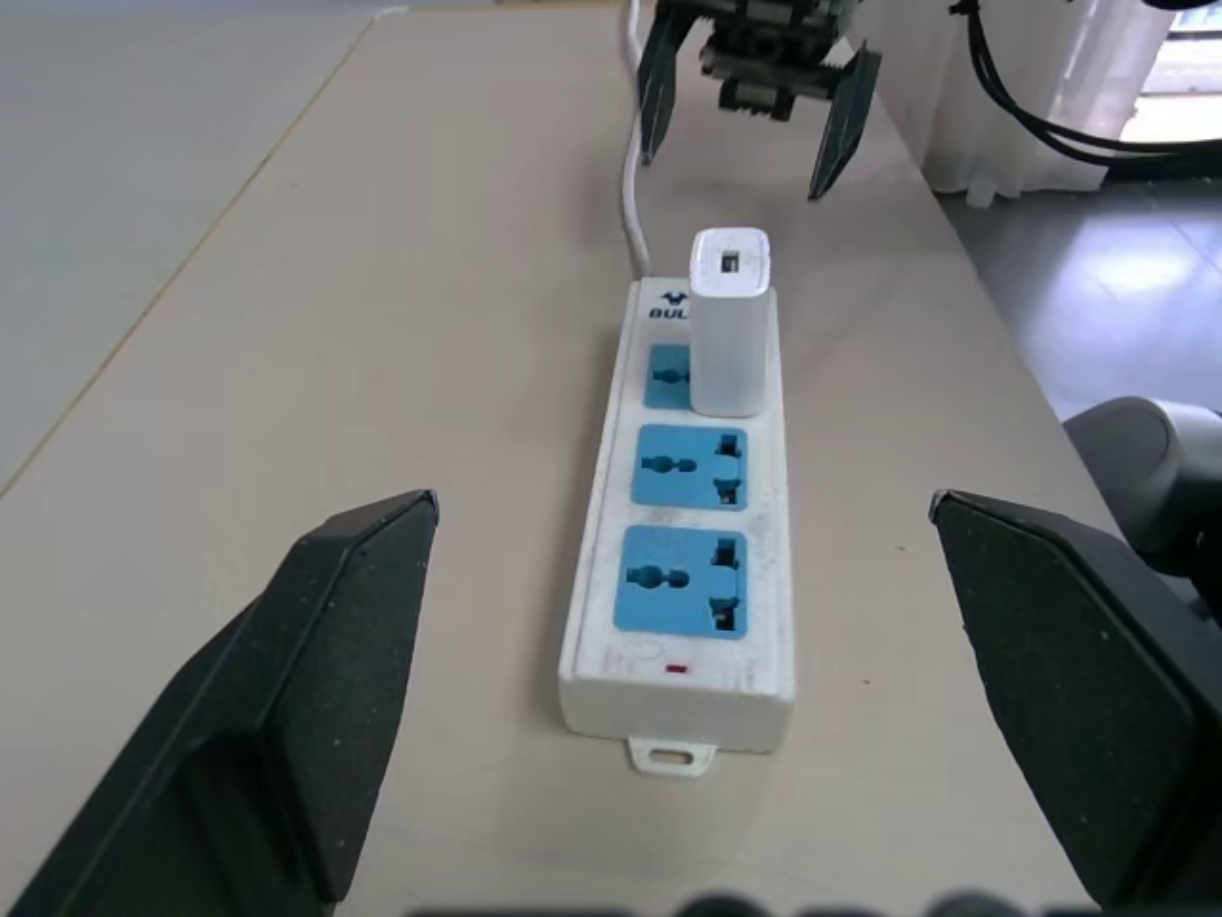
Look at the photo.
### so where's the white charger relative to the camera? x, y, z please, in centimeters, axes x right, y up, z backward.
[3.7, 6.0, -22.7]

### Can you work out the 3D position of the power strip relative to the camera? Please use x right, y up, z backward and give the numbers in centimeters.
[1.6, -4.8, -18.5]

